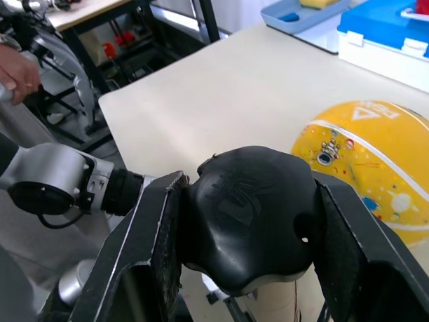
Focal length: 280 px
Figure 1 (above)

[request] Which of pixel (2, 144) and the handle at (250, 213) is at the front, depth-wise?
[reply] handle at (250, 213)
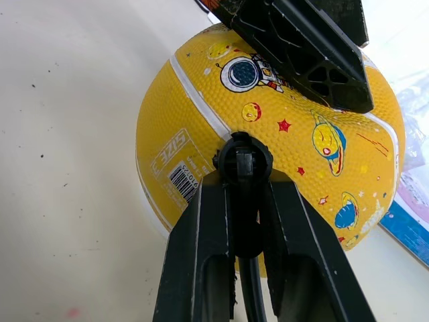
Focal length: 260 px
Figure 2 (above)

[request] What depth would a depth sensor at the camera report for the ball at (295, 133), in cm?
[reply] 10.7
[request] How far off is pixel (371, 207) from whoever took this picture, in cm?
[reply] 11.7
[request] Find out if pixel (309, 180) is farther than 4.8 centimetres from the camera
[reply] yep
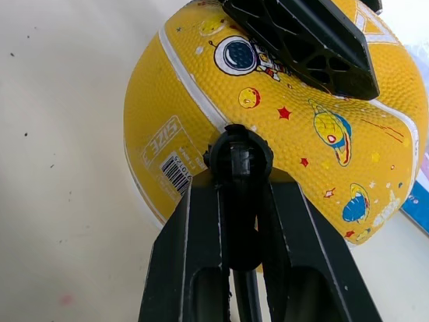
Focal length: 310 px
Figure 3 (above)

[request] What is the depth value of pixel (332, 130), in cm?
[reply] 11.6
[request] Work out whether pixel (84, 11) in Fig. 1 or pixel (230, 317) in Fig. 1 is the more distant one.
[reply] pixel (84, 11) in Fig. 1
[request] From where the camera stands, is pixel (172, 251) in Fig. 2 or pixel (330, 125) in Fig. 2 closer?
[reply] pixel (172, 251) in Fig. 2
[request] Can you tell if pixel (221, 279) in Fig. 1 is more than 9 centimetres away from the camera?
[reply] nope
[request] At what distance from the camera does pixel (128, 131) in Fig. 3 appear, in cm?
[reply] 13.4
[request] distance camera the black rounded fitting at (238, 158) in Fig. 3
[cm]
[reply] 8.5
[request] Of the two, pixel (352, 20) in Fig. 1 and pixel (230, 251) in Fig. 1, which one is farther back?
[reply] pixel (352, 20) in Fig. 1
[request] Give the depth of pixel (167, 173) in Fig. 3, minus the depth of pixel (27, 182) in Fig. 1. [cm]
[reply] -16.4
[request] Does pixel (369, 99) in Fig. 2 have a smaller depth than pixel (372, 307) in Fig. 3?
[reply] nope
